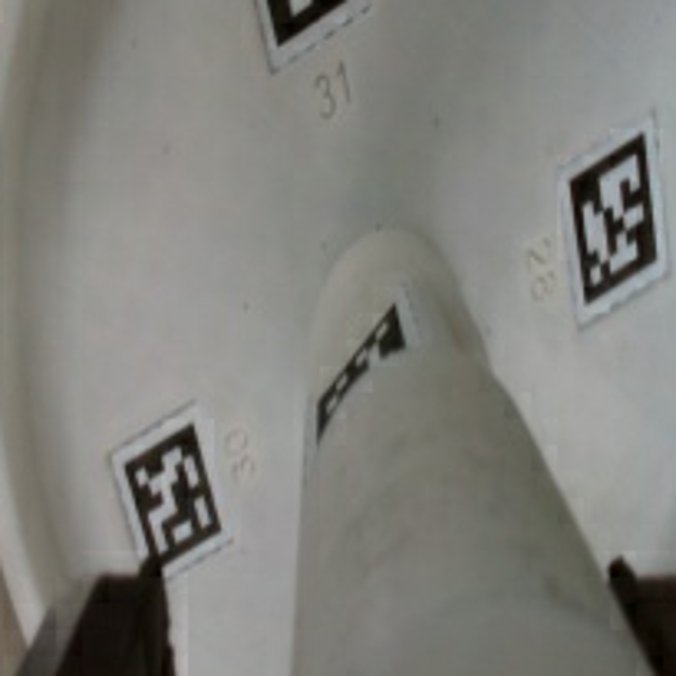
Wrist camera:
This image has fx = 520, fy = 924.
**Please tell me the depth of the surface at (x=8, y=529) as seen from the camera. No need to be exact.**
approx. 14 centimetres

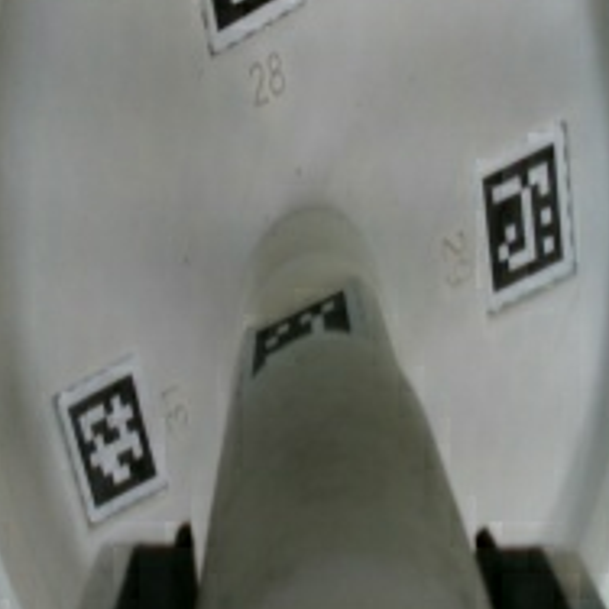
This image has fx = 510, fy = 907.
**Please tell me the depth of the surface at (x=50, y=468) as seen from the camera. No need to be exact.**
approx. 16 centimetres

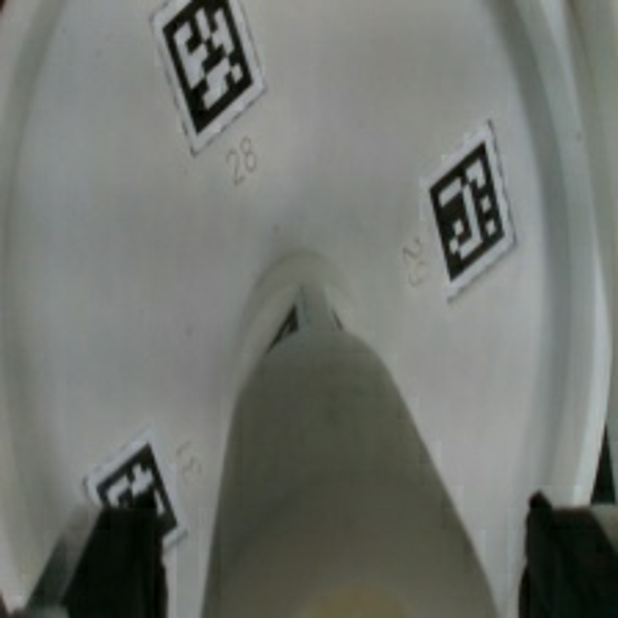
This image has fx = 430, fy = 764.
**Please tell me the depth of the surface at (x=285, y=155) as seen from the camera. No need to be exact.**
approx. 14 centimetres

